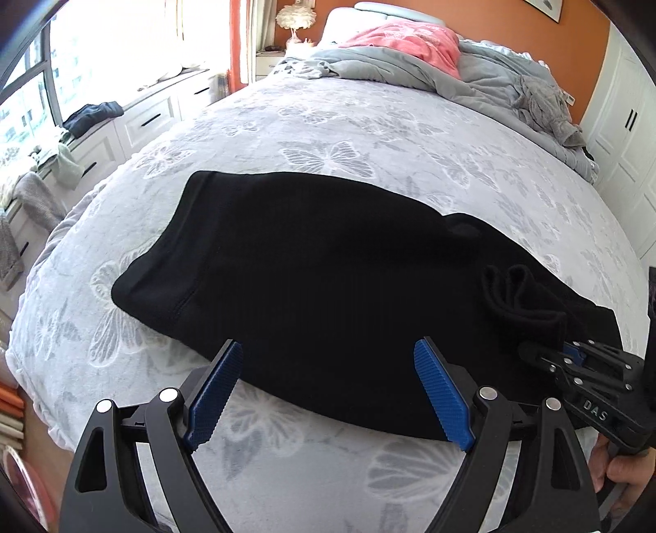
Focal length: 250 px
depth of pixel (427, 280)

8.2 in

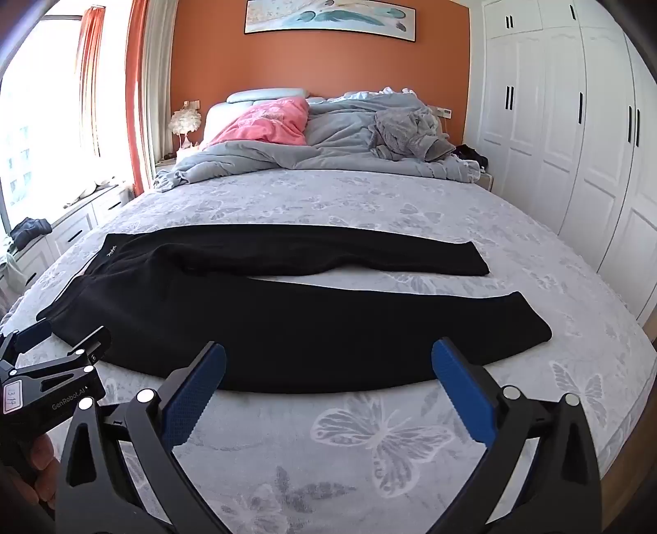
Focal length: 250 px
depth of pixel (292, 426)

8.1 in

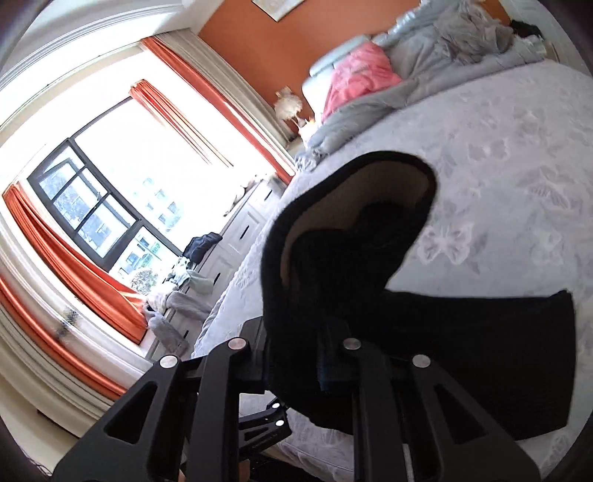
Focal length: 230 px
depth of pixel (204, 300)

55.5 in

